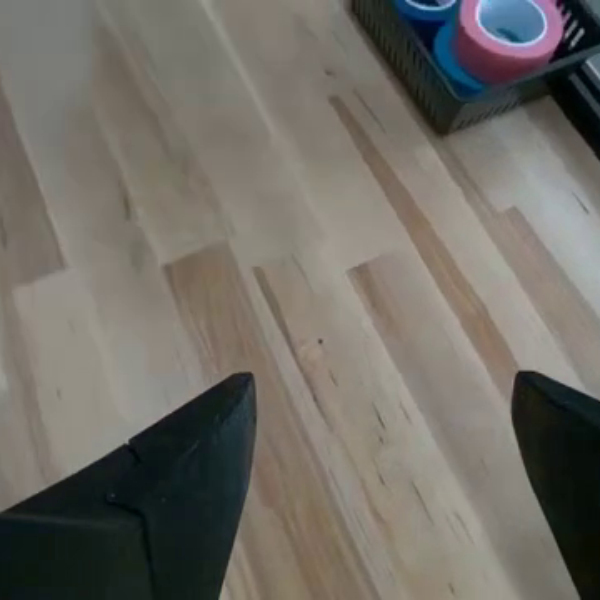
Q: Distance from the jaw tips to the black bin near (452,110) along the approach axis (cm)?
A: 23.2 centimetres.
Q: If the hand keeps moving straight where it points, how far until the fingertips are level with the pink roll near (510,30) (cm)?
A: 25.8 centimetres.
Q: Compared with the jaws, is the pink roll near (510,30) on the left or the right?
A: Right.
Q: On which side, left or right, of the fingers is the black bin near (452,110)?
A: Right.
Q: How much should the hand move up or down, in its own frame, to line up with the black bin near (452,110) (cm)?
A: Up by 4.9 centimetres.
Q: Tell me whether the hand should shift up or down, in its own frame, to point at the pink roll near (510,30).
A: Up.
